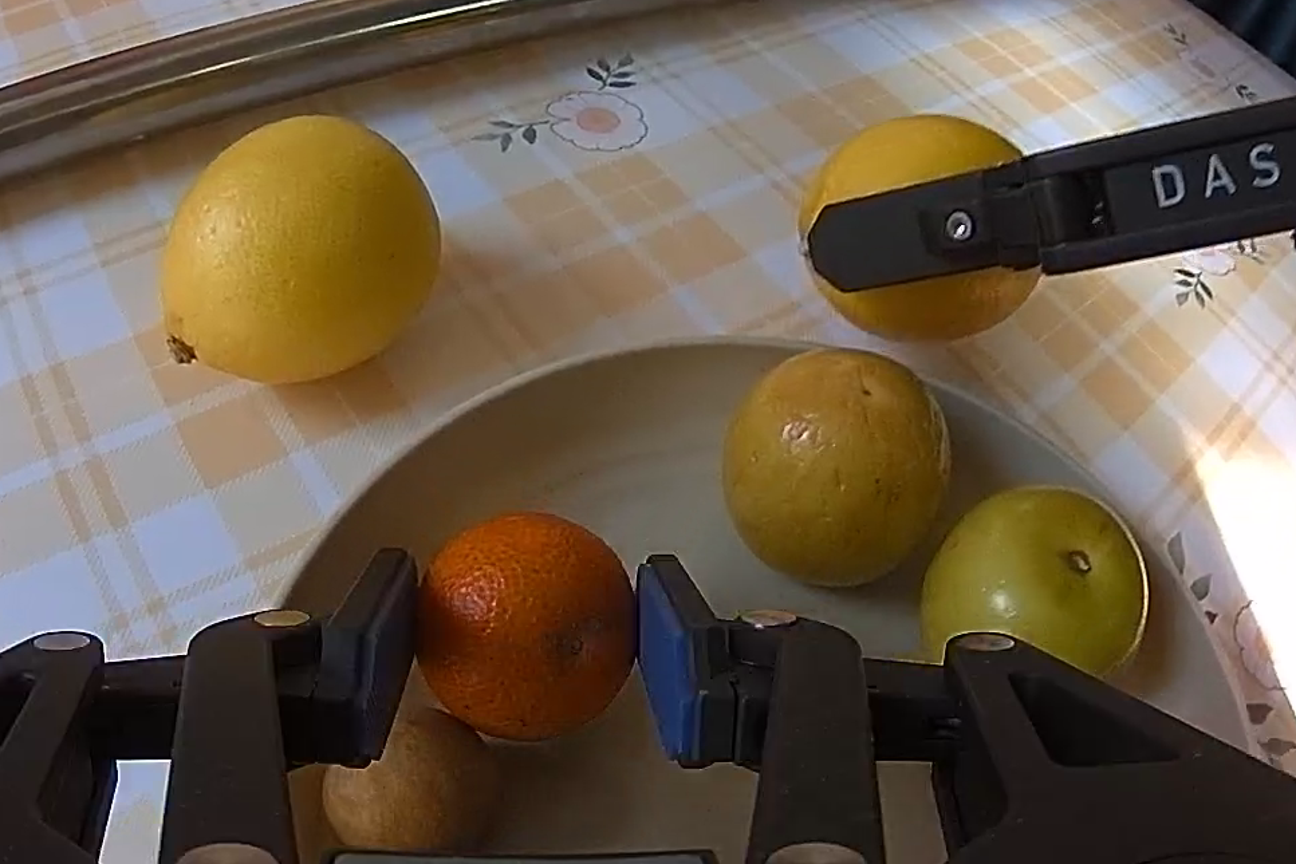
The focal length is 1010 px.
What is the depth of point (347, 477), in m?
0.211
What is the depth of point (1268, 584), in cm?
21.0
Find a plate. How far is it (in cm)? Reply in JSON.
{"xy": [609, 444], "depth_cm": 20.4}
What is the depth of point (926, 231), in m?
0.177
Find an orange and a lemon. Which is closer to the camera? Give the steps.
Orange: pixel (527, 606), depth ≈ 13.6 cm
Lemon: pixel (304, 249), depth ≈ 19.5 cm
Depths: 13.6 < 19.5
Closer to the camera: orange
